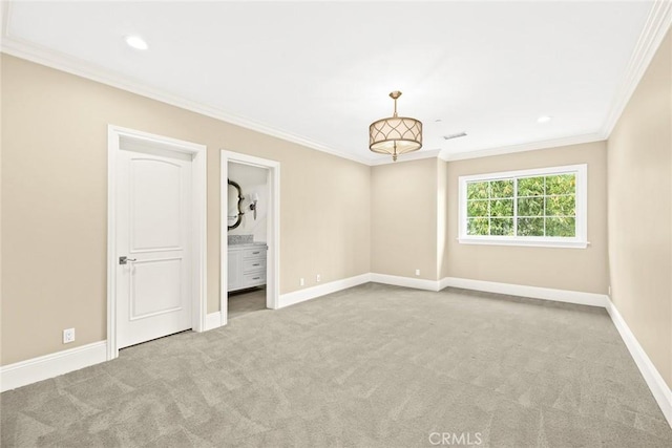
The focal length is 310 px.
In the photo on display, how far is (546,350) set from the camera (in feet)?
10.2

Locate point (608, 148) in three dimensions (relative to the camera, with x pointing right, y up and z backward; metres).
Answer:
(3.90, 1.08, -4.47)

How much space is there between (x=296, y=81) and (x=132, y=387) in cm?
297

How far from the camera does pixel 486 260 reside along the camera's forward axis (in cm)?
571

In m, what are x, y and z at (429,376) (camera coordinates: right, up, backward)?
(0.78, -1.27, -2.61)

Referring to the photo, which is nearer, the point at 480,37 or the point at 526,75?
the point at 480,37

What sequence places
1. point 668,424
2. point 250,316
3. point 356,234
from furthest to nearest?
1. point 356,234
2. point 250,316
3. point 668,424

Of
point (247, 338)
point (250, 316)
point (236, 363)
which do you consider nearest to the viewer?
point (236, 363)

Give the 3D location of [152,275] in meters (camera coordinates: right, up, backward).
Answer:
(-1.98, -0.56, -3.37)

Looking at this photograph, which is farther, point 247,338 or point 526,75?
point 247,338

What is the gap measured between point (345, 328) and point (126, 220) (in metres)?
2.62

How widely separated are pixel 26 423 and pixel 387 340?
289 cm

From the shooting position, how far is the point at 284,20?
2.14 metres

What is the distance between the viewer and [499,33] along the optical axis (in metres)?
2.26

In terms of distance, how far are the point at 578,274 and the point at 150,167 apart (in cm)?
611

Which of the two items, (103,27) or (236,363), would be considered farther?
(236,363)

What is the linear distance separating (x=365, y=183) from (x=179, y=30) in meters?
4.63

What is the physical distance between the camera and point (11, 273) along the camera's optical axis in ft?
7.79

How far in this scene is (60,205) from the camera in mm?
2609

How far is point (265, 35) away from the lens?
7.57 feet

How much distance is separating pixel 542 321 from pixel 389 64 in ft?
12.0

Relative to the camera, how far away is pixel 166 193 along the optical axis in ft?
11.3

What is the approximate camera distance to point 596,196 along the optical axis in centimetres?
470
